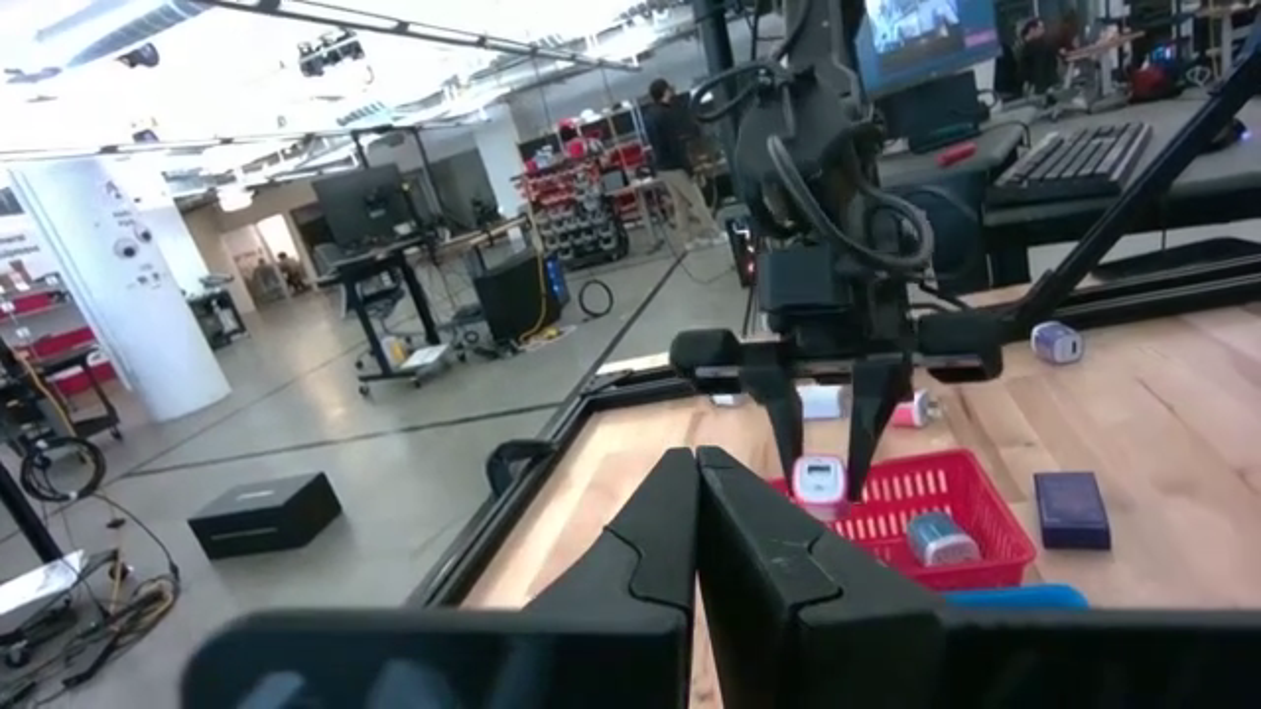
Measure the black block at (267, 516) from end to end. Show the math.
Actual size: about 62.0 cm
Opposite edges: (192, 528), (340, 505)
Size in pixels = sqrt((340 - 192)^2 + (528 - 505)^2) = 150 px
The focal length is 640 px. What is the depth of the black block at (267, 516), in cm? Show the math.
Depth = focal length * actual size / size in pixels = 640 * 62.0 / 150 = 264.5 cm
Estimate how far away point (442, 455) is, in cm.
303.8
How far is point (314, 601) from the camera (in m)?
2.169
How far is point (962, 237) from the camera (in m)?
0.945
